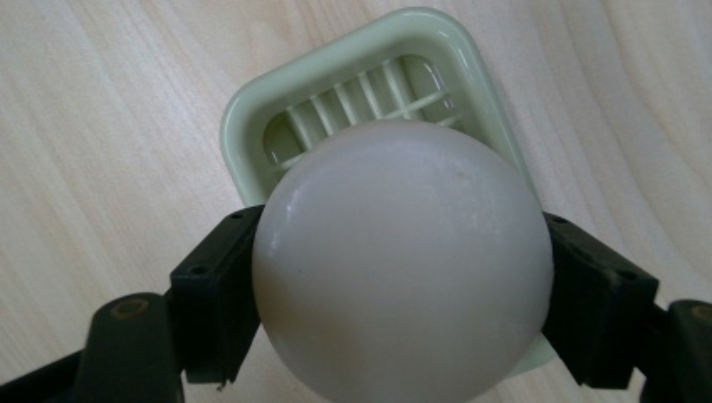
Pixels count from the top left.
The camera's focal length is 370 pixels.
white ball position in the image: (403, 259)
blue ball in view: no
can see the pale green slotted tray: yes
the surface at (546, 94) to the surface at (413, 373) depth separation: 0.060 meters
